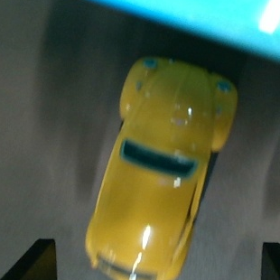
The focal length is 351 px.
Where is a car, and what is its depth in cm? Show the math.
Pixel: (165, 198)
Opposite edges: (107, 162), (204, 189)
Size in the image = sqrt((204 - 107)^2 + (189 - 162)^2) = 101 px
Real size ≈ 4.2 cm
Depth = focal length * real size / size in the image = 351 * 4.2 / 101 = 14.6 cm
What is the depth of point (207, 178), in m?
0.170
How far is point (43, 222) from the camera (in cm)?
18.2
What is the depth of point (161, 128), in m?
0.141
